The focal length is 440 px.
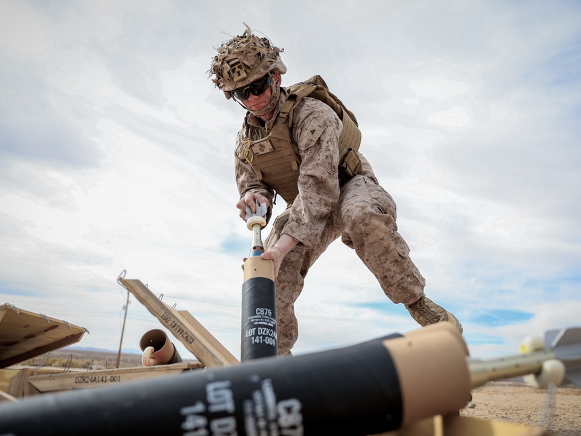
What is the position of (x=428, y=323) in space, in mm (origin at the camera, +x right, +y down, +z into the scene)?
(1149, 878, 3607)

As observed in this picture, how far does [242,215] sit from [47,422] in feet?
9.19

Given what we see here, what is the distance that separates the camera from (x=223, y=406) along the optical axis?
3.05 feet

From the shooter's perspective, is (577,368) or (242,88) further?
(242,88)

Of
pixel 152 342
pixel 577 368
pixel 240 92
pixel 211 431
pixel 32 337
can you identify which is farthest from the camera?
pixel 240 92

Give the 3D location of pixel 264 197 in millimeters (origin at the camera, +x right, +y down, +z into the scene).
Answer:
(-231, -187, 3878)

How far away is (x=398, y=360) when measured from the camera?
3.34 ft

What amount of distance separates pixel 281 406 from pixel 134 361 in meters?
28.9

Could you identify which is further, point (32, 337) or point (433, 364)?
point (32, 337)

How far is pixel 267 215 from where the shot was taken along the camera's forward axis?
12.6 feet

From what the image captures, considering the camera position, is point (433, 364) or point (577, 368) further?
point (577, 368)

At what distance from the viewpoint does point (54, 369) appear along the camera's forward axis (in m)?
2.87

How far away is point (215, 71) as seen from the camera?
12.6 feet

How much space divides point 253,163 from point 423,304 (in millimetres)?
1967

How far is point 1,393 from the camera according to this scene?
1448 millimetres

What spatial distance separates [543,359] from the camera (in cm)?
119

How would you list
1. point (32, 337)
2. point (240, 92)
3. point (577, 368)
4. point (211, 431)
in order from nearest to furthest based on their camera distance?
point (211, 431), point (577, 368), point (32, 337), point (240, 92)

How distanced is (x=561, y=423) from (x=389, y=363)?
3.71 meters

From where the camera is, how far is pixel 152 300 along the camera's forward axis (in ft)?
8.75

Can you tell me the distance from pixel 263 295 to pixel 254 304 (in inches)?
2.7

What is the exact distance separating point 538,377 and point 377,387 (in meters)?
0.54

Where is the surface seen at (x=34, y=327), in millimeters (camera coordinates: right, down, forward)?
(-1358, 579, 2351)

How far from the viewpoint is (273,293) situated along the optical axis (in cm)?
252
